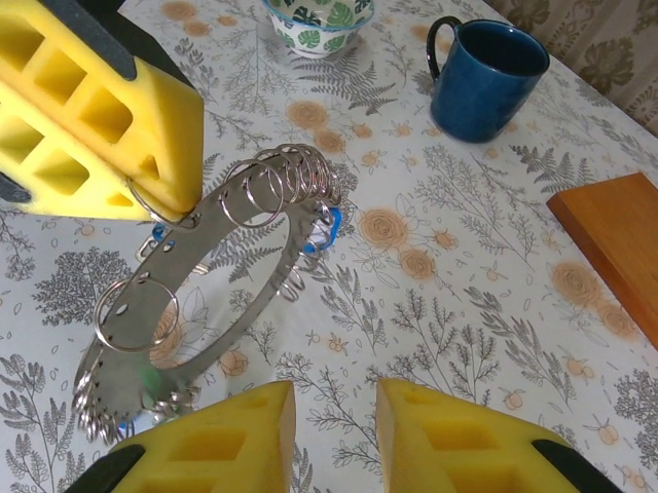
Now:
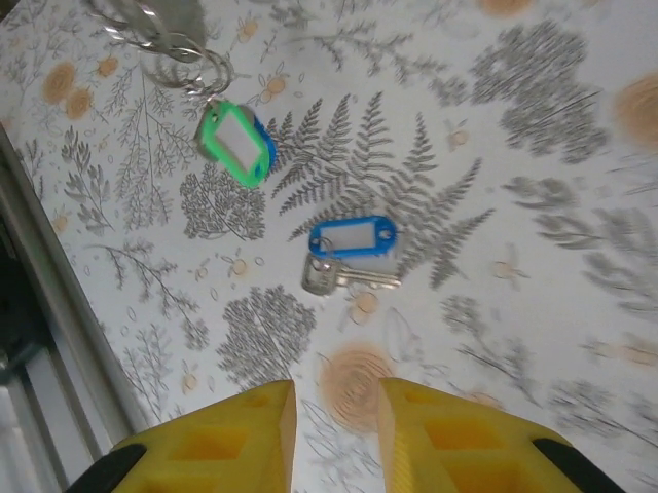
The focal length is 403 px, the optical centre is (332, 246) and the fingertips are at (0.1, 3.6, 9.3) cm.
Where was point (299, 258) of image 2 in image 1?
[141, 238]
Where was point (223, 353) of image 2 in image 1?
[42, 287]
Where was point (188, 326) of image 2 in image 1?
[16, 260]
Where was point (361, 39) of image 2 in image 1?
[240, 127]
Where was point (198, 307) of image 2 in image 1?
[34, 248]
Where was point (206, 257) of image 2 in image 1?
[59, 215]
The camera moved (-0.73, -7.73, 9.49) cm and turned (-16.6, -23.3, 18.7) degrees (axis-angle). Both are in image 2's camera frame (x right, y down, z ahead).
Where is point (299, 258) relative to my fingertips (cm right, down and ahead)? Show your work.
In image 1: (141, 238)
Lens distortion: small
With the camera's turn undone = (141, 238) rotated by (16.6, 23.3, -18.7) degrees = (302, 158)
Disparity in y = 158 - 258 = -100 px
Pixels from centre = 158 - 246 = -88 px
Depth = (focal length · move down - pixels from centre · move ahead) / disparity = (403 · (-7.73) - (-88) · 9.49) / (-100) = (-3115.19 - (-835.12)) / (-100) = -2280.07 / (-100) = 22.8 cm
Right of the camera = (x - centre x) · depth / focal length = (299 - 332) · 22.8 / 403 = -1.9 cm
Down from the camera = (y - centre y) · depth / focal length = (258 - 246) · 22.8 / 403 = 0.7 cm
Offset = (right, down, depth) - fingertips = (-1.9, 0.7, 22.8) - (0.1, 3.6, 9.3) = (-2.0, -2.9, 13.5) cm
Would the fingertips close on that exact spot? no
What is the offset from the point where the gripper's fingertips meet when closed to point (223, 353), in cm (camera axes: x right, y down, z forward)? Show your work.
In image 1: (42, 287)
Lens distortion: small
With the camera's turn undone = (42, 287) rotated by (16.6, 23.3, -18.7) degrees = (248, 224)
Disparity in y = 224 - 353 = -129 px
Pixels from centre = 224 - 246 = -22 px
Depth = (focal length · move down - pixels from centre · move ahead) / disparity = (403 · (-7.73) - (-22) · 9.49) / (-129) = (-3115.19 - (-208.78)) / (-129) = -2906.41 / (-129) = 22.5 cm
Right of the camera = (x - centre x) · depth / focal length = (223 - 332) · 22.5 / 403 = -6.1 cm
Down from the camera = (y - centre y) · depth / focal length = (353 - 246) · 22.5 / 403 = 6.0 cm
Offset = (right, down, depth) - fingertips = (-6.1, 6.0, 22.5) - (0.1, 3.6, 9.3) = (-6.2, 2.4, 13.2) cm
Would the fingertips close on that exact spot? no
